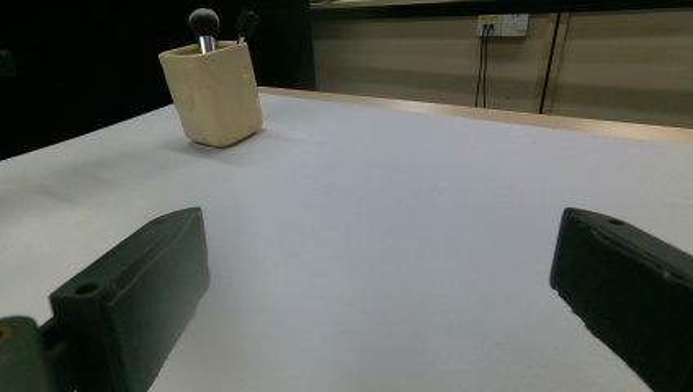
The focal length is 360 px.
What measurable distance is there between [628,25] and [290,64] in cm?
112.1

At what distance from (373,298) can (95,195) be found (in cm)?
31.2

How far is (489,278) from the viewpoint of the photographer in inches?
8.36

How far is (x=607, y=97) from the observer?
4.062 ft

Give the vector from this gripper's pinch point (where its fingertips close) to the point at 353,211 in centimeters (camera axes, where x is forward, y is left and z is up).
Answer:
(17.4, 0.2, -0.7)

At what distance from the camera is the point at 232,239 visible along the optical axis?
0.272 metres

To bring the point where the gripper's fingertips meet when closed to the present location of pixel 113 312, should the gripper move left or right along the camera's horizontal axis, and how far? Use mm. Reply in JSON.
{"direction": "left", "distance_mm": 46}

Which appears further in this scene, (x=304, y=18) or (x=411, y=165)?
(x=304, y=18)

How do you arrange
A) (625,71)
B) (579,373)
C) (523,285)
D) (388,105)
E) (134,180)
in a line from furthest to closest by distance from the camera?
(625,71) → (388,105) → (134,180) → (523,285) → (579,373)

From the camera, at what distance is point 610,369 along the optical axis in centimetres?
15.9

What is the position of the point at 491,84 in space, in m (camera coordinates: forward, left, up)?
(1.396, -0.573, 0.439)

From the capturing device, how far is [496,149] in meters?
0.354

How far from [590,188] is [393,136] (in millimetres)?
200

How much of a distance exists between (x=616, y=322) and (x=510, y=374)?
11.2cm

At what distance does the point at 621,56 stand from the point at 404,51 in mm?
765

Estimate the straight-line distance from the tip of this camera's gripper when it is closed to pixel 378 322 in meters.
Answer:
0.104

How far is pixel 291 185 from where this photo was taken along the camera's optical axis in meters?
0.333

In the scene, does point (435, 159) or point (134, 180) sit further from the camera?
point (134, 180)

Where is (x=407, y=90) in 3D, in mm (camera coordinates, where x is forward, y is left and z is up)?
(1594, -278, 470)

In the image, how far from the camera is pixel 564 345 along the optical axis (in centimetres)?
17.1

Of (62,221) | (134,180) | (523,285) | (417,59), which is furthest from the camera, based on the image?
(417,59)

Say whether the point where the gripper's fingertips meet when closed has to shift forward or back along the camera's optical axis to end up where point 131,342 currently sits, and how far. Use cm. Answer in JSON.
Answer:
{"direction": "back", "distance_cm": 5.2}

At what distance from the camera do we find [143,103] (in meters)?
0.861

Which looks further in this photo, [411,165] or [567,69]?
[567,69]

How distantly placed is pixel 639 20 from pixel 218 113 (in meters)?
1.348

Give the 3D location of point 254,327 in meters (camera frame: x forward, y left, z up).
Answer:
(0.200, 0.052, -0.075)

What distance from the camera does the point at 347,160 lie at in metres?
0.366
